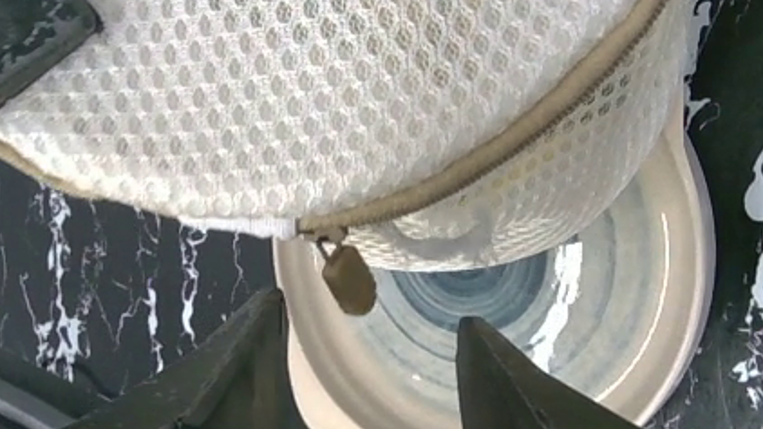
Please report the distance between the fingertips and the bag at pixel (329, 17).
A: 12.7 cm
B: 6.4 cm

B: 6.4 cm

